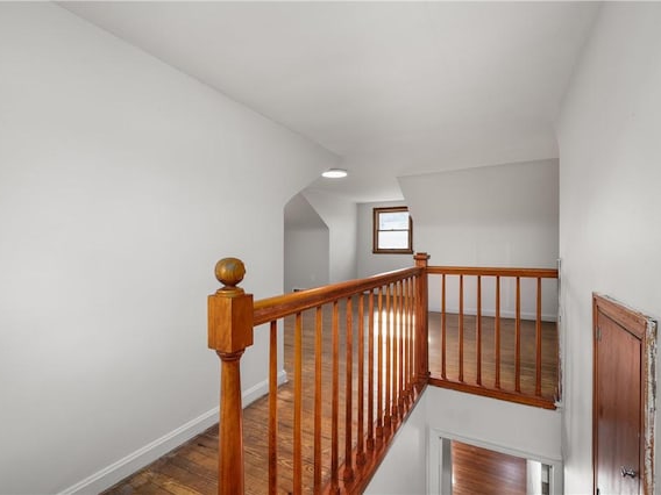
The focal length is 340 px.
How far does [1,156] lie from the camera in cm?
127

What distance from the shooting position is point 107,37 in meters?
1.60

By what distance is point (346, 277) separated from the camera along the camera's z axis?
708 centimetres

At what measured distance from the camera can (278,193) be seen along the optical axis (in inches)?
113

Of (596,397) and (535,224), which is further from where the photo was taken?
(535,224)

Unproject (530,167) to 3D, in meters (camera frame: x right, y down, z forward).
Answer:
(2.39, -0.96, 4.18)

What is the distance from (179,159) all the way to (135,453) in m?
1.62

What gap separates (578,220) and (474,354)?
6.74 feet

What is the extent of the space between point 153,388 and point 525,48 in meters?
2.66

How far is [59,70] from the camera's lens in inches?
56.3

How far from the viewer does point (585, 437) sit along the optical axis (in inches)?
68.7

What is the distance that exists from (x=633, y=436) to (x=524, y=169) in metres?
3.78

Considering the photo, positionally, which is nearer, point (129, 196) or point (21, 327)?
point (21, 327)

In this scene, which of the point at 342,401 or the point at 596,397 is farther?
the point at 342,401

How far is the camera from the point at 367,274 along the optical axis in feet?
24.5

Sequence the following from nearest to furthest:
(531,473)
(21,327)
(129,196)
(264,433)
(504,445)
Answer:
(21,327), (129,196), (264,433), (504,445), (531,473)

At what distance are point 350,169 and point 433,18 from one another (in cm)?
289

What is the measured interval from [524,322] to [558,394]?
8.40ft

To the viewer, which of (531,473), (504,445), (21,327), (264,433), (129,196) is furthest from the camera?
(531,473)

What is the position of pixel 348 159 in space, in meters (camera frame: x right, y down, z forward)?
(0.20, -1.02, 3.95)

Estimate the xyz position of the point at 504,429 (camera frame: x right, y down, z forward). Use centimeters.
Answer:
(130, 137, 261)

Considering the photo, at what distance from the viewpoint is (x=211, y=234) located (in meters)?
2.20

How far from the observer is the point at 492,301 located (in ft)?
16.5
